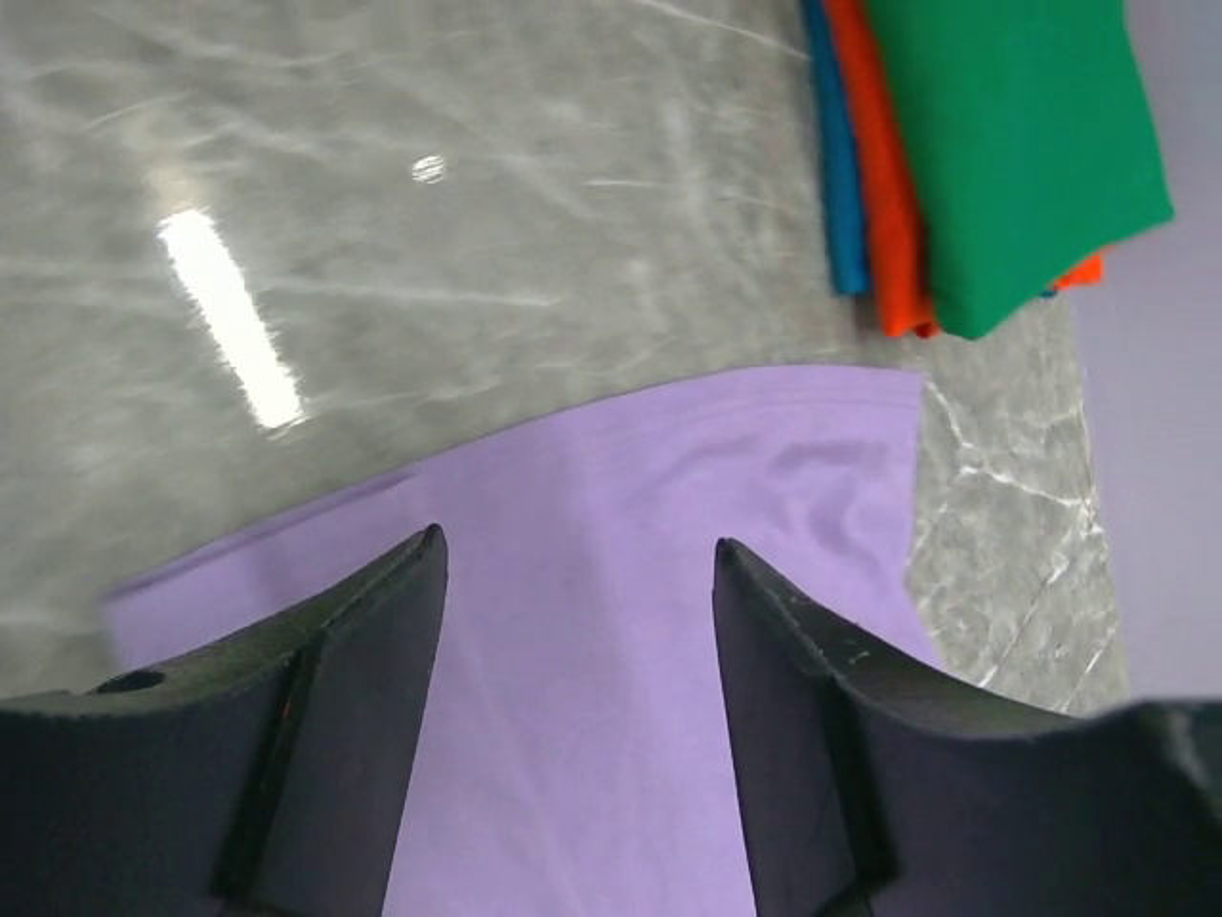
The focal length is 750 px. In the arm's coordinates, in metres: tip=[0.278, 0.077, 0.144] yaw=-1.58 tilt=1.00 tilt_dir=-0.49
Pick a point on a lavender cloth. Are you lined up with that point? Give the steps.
Lavender cloth: at (569, 793)
Spot straight below the gripper: (369, 501)
Offset right in the image ≈ 0.083 m
Offset up in the image ≈ -0.126 m
Image right, in the arm's axes = (cos(yaw), sin(yaw)) = (cos(-1.58), sin(-1.58)) = (-0.009, -1.000)
Image up, in the arm's axes = (-sin(yaw), cos(yaw)) = (1.000, -0.009)
Move = offset right × image right + offset up × image up = 0.083 × (-0.009, -1.000) + (-0.126) × (1.000, -0.009) = (-0.127, -0.082) m
Goal = tip + move = (0.278, 0.077) + (-0.127, -0.082) = (0.151, -0.005) m
Length of the move = √((-0.127)² + (-0.082)²) = 0.151 m
Lined up (within 0.02 m)? 0.151 ≥ 0.02, so no
